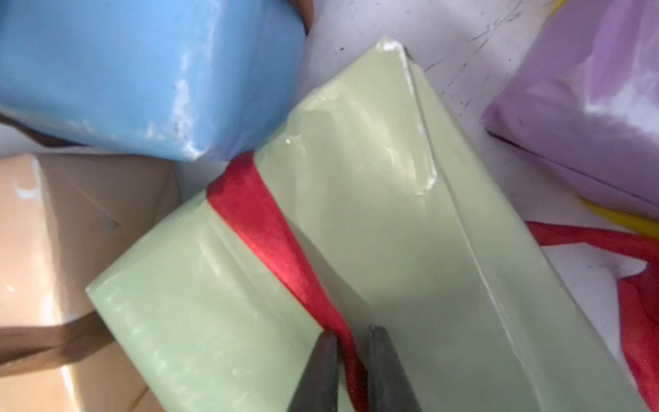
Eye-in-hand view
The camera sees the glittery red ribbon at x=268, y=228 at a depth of 9 centimetres.
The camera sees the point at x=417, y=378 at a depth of 9 centimetres.
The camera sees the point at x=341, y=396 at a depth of 9 centimetres.
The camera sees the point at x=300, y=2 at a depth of 11 centimetres.
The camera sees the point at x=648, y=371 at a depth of 14 centimetres.
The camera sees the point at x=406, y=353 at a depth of 9 centimetres.
